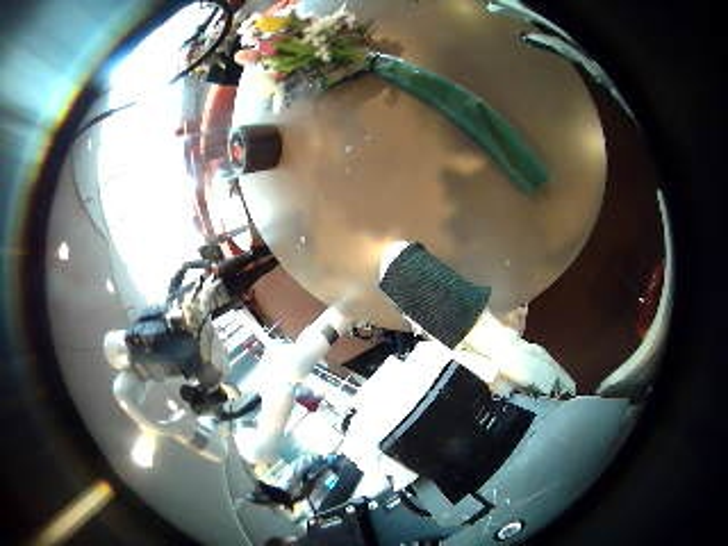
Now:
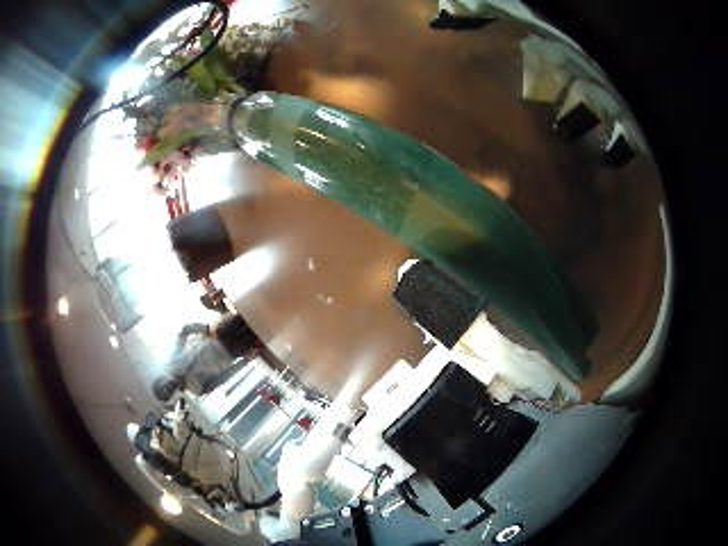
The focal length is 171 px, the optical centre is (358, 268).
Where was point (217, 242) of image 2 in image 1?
[274, 148]
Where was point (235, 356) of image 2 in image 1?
[231, 294]
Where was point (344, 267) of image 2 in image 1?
[370, 148]
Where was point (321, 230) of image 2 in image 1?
[363, 131]
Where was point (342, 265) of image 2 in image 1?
[369, 147]
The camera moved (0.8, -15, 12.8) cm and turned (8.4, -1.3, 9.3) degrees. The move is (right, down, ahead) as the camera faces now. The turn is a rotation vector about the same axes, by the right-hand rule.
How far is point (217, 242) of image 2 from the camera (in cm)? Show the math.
Match in image 1: (274, 148)
Lens distortion: too large to triangulate
Estimated depth: about 23.1 cm
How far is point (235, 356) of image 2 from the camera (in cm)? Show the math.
Match in image 1: (231, 294)
Lens distortion: too large to triangulate
Estimated depth: about 124.0 cm
